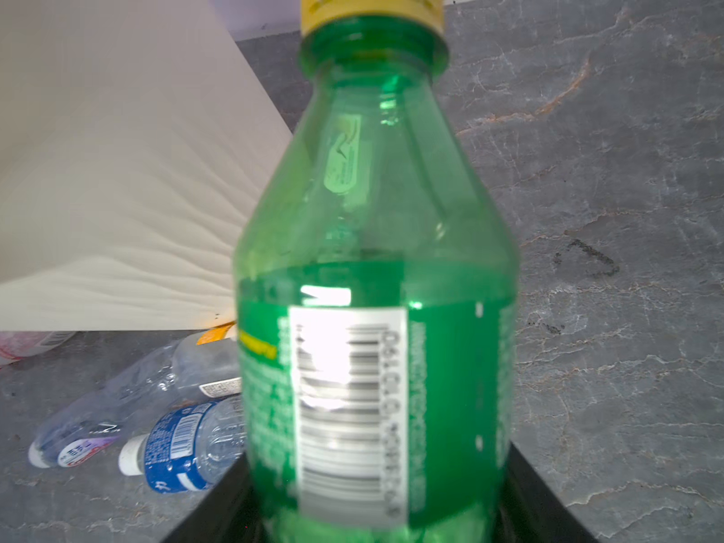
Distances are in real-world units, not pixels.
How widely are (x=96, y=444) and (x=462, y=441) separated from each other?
37.9cm

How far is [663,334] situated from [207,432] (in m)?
0.367

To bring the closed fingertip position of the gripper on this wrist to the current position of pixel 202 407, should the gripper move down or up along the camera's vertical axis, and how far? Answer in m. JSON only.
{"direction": "down", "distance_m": 0.062}

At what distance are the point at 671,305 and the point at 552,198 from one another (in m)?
0.120

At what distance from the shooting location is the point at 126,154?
0.133m

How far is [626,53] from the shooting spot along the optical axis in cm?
28.0

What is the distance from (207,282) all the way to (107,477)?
279mm

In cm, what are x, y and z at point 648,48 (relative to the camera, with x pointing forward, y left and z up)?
(27.5, -28.0, 20.4)

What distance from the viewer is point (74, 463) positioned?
31.1 cm

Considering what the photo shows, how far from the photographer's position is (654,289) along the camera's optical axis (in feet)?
0.768

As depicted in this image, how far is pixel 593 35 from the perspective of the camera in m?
0.292

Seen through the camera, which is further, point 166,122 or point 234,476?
point 166,122

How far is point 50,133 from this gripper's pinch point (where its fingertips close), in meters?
0.144

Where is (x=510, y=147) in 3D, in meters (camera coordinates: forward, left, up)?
(0.292, -0.148, 0.116)

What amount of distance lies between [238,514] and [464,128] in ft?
1.102

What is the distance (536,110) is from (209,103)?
29.5 centimetres

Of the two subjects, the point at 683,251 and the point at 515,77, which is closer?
the point at 683,251

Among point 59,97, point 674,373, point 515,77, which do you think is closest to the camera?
point 59,97

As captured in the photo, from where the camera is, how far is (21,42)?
9.4cm

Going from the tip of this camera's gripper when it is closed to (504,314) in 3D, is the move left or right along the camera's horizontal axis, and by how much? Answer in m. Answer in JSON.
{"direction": "right", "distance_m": 0.024}

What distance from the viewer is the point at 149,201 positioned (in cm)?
15.0

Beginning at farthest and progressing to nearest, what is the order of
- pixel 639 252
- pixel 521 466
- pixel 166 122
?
pixel 639 252 → pixel 166 122 → pixel 521 466

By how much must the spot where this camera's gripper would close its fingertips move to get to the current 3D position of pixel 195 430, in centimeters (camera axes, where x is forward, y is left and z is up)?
(16.1, 13.7, -7.1)

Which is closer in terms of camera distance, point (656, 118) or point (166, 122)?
point (166, 122)

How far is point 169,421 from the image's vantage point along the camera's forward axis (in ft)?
0.889

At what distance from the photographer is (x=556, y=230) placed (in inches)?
10.41

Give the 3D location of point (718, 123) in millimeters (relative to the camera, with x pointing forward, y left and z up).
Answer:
(245, -313, 122)
